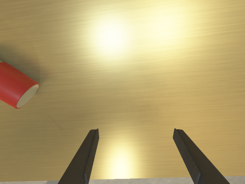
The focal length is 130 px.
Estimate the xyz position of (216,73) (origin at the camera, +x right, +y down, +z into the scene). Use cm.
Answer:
(9.8, -1.9, 13.9)

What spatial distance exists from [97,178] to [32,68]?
0.19 meters

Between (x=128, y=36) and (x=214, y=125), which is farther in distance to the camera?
(x=214, y=125)

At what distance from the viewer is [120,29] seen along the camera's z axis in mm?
127

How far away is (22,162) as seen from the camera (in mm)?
211

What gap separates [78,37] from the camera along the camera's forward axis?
13.1 centimetres

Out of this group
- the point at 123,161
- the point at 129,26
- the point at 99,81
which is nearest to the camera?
the point at 129,26

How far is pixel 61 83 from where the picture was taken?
0.500ft

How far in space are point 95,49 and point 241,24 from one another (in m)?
0.14

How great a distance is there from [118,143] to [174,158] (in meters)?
0.09

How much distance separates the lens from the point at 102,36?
5.11 inches

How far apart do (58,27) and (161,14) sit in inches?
3.82

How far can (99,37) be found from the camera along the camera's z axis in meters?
0.13

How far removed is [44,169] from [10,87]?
0.16m

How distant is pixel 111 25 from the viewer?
125 millimetres

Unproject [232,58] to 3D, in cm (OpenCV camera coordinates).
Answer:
(10.9, -3.3, 13.3)

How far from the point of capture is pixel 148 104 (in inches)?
6.24

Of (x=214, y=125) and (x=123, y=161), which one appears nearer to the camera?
(x=214, y=125)

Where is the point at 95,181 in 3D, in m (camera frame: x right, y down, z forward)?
(-0.292, 0.970, 1.466)

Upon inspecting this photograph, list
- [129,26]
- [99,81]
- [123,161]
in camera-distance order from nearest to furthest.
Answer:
[129,26]
[99,81]
[123,161]

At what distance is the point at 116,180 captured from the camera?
4.746ft

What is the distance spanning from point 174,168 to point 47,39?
235 mm

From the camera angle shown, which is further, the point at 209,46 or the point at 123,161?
the point at 123,161
